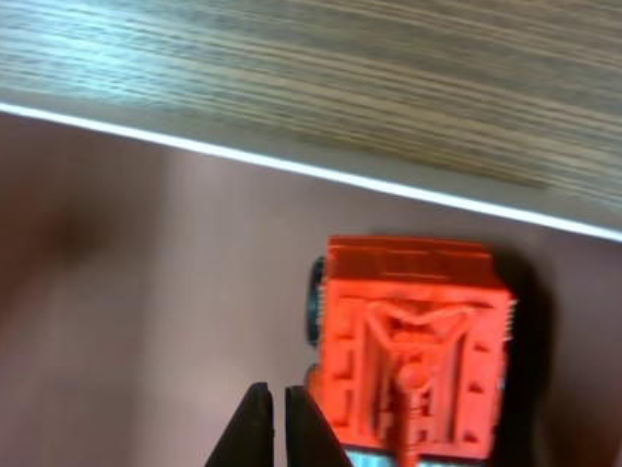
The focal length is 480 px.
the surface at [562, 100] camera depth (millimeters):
168
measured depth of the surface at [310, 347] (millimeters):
195
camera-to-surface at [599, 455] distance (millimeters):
128
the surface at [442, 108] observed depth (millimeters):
172
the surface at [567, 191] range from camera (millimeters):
173
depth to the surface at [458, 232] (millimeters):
180
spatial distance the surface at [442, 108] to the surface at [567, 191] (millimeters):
53
